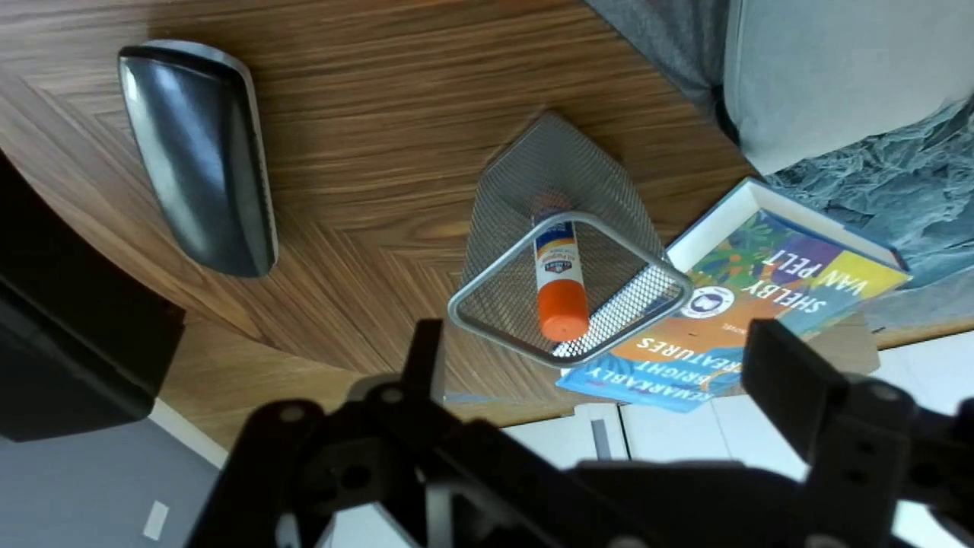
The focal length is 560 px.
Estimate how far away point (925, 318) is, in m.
1.284
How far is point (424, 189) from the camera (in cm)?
36.3
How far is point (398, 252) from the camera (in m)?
0.408
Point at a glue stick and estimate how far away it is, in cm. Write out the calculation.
Pixel: (561, 304)
Edge pixels: (537, 287), (583, 280)
Size in the image = sqrt((583 - 537)**2 + (287 - 280)**2) = 47 px
True size ~ 2.6 cm
Depth = focal length * true size / size in the image = 560 * 2.6 / 47 = 31.0 cm
